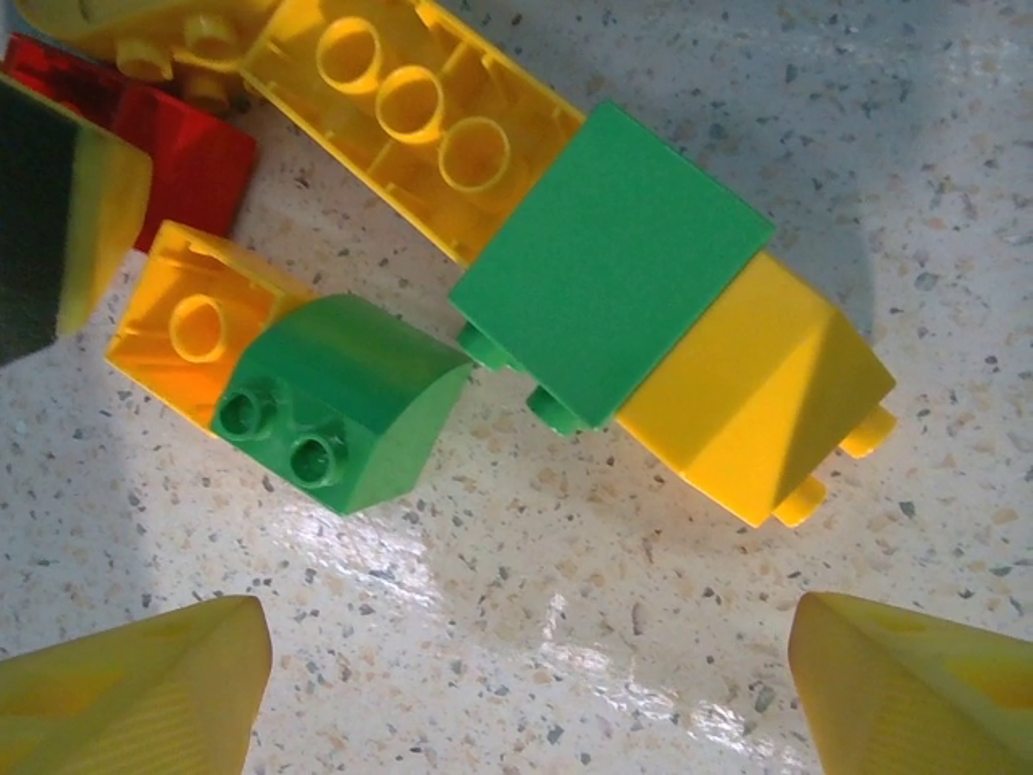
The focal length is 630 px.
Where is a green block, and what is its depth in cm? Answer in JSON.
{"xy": [625, 241], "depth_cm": 9.1}
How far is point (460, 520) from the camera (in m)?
0.132
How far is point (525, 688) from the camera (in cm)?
12.9
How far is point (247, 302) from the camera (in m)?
0.129
